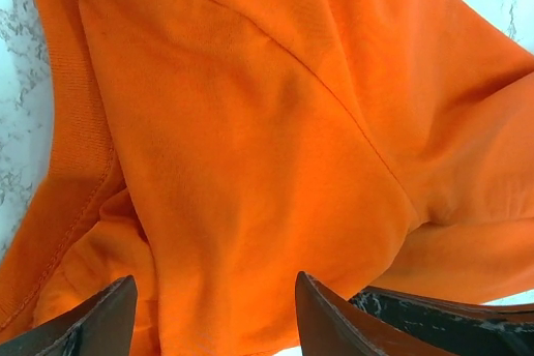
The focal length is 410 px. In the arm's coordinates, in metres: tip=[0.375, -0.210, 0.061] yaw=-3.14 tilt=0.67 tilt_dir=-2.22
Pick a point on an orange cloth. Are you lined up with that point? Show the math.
Orange cloth: at (255, 134)
Going straight down, the gripper lands at: (192, 263)
Gap right in the picture: about 0.031 m
Gap up in the picture: about 0.050 m
Picture right, in the arm's axes = (cos(yaw), sin(yaw)) = (cos(-3.14), sin(-3.14)) = (-1.000, -0.002)
Picture up, in the arm's axes = (-sin(yaw), cos(yaw)) = (0.002, -1.000)
Move = gap right * picture right + gap up * picture up = 0.031 * (-1.000, -0.002) + 0.050 * (0.002, -1.000) = (-0.031, -0.050) m
Target = tip + move = (0.375, -0.210) + (-0.031, -0.050) = (0.344, -0.260) m
Distance to move = sqrt((-0.031)^2 + (-0.050)^2) = 0.059 m
Lined up (within 0.02 m)? 0.059 >= 0.02, so no
